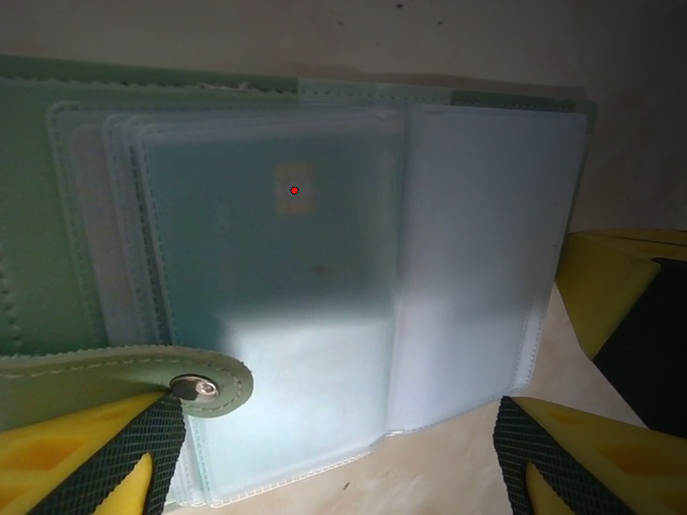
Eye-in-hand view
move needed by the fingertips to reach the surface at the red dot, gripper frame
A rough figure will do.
Approximately 1 centimetre left, 5 centimetres up and 2 centimetres forward.
